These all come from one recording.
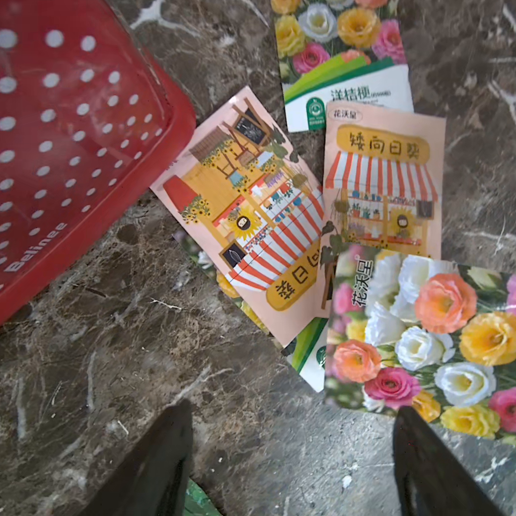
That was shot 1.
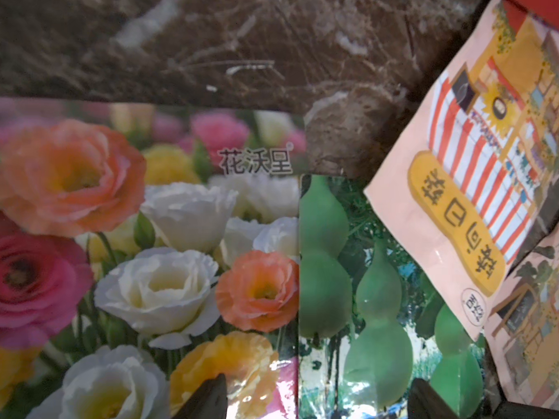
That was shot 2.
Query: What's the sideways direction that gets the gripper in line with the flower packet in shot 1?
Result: Right.
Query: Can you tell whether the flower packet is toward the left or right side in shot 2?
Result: Right.
